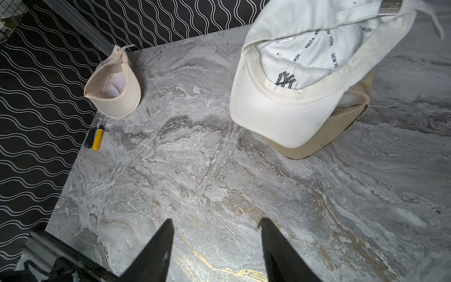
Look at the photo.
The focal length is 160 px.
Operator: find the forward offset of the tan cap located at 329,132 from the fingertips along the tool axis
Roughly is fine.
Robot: 17 cm
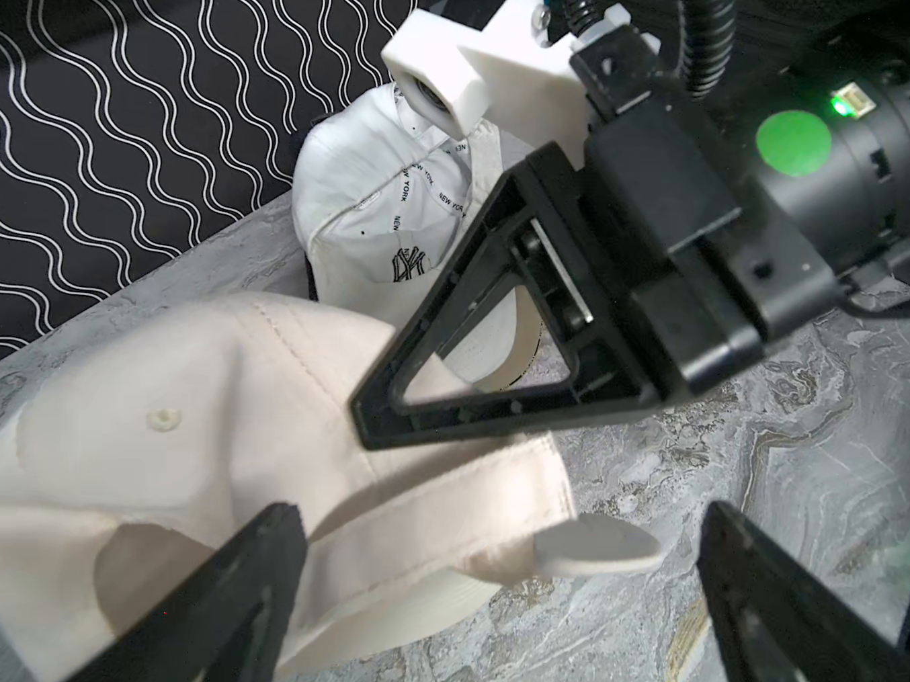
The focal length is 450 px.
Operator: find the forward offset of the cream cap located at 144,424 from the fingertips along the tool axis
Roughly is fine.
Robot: 3 cm
